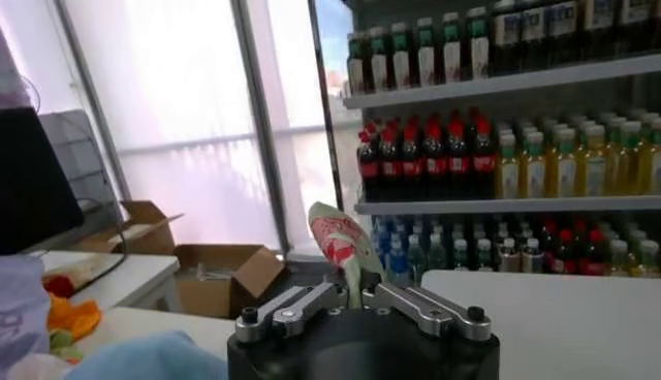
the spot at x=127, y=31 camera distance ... 2.04 meters
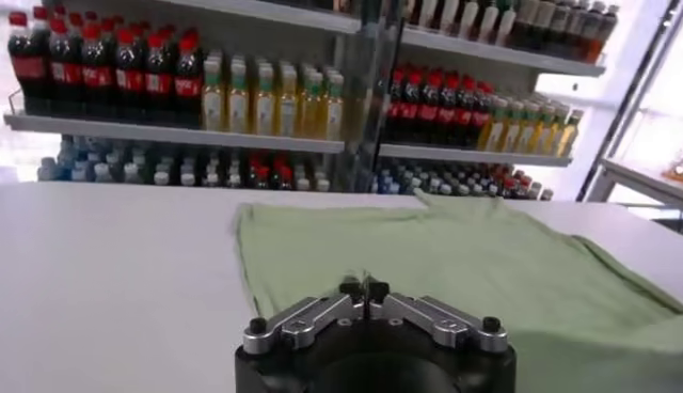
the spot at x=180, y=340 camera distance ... 0.30 meters
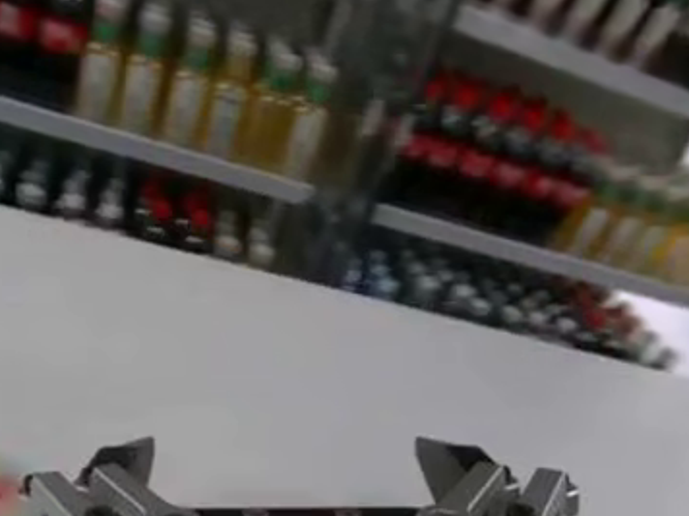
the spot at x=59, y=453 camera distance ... 0.33 meters
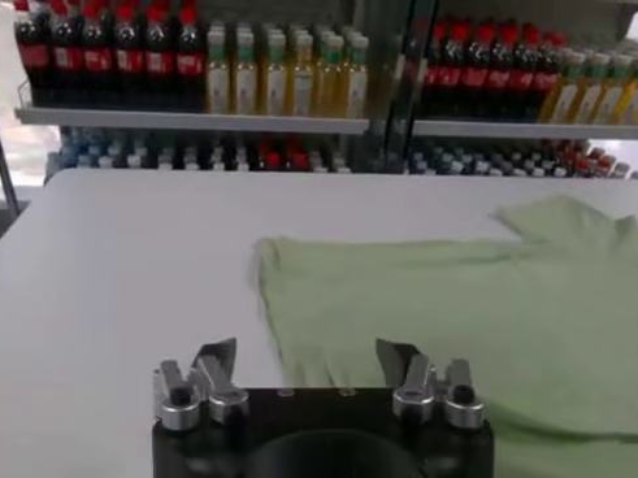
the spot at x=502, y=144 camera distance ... 1.57 meters
